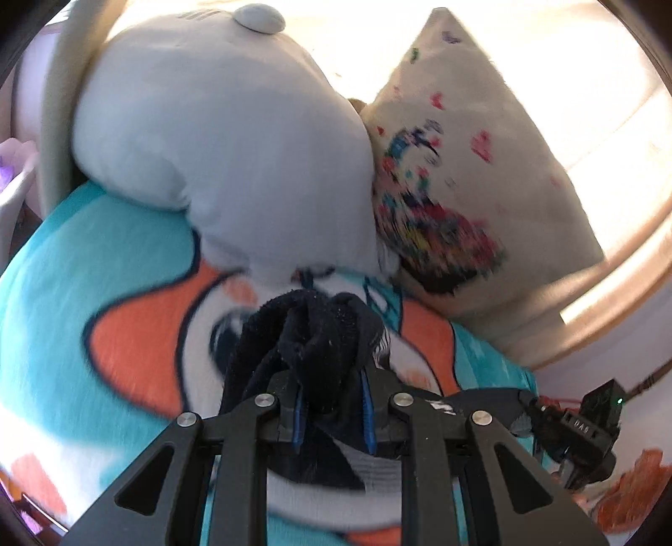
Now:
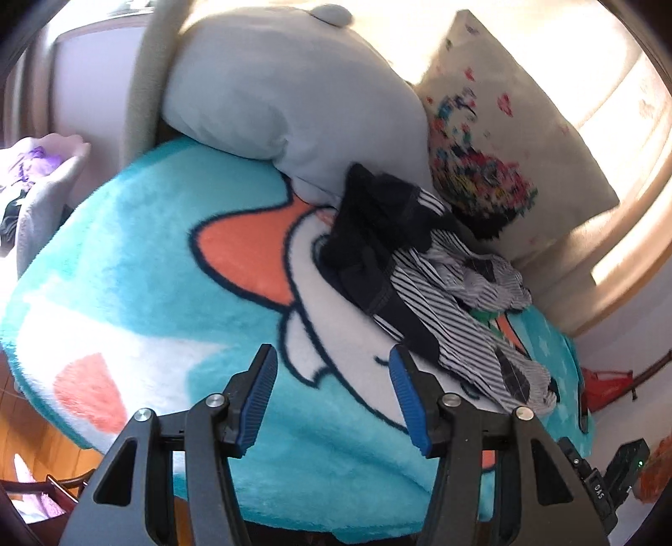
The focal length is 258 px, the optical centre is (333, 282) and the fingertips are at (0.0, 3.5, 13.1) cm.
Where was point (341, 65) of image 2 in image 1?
[251, 95]
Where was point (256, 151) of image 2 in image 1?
[162, 204]
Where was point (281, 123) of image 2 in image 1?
[180, 178]
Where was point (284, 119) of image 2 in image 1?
[182, 174]
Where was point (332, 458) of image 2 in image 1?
out of view
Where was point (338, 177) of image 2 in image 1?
[249, 236]
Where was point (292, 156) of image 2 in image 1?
[196, 213]
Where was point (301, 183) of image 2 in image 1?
[209, 244]
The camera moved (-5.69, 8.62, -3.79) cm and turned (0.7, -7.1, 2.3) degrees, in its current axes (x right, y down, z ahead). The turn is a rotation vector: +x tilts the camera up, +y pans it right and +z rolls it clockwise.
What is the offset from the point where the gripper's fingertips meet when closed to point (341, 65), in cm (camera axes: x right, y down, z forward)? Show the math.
Match in image 1: (251, 95)
Lens distortion: too large to triangulate
Depth by eye ~ 19.4 cm
Right of the camera ~ 0.8 cm
Down from the camera ~ -22.1 cm
Offset = (right, down, depth) - fingertips = (0.8, -22.1, 19.4) - (0.0, 3.5, 13.1) = (0.8, -25.6, 6.3) cm
Would the fingertips close on that exact spot? no
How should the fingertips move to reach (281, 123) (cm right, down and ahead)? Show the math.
Match in image 1: (180, 178)
Lens distortion: too large to triangulate
Depth by eye ~ 23.3 cm
Right of the camera ~ -5.6 cm
Down from the camera ~ -16.9 cm
Offset = (right, down, depth) - fingertips = (-5.6, -16.9, 23.3) - (0.0, 3.5, 13.1) = (-5.6, -20.4, 10.2) cm
Would the fingertips close on that exact spot? no
